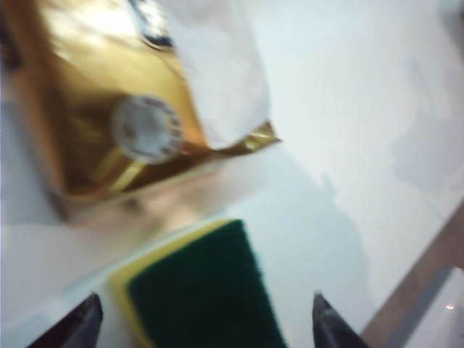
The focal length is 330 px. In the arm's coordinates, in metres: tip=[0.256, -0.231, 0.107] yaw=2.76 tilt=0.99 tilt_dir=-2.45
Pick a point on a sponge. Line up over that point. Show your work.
Sponge: pixel (193, 293)
Going straight down, the gripper lands at: (139, 298)
Error right in the picture ≈ 0.025 m
Error up in the picture ≈ 0.002 m
Picture right, in the arm's axes = (cos(yaw), sin(yaw)) = (cos(2.76), sin(2.76)) = (-0.928, 0.372)
Picture up, in the arm's axes = (-sin(yaw), cos(yaw)) = (-0.372, -0.928)
Move = error right × picture right + error up × picture up = 0.025 × (-0.928, 0.372) + 0.002 × (-0.372, -0.928) = (-0.024, 0.007) m
New position = tip + move = (0.256, -0.231) + (-0.024, 0.007) = (0.232, -0.224) m
Distance to move = √((-0.024)² + 0.007²) = 0.025 m
Lined up before the move (within 0.02 m)? 0.025 ≥ 0.02, so no
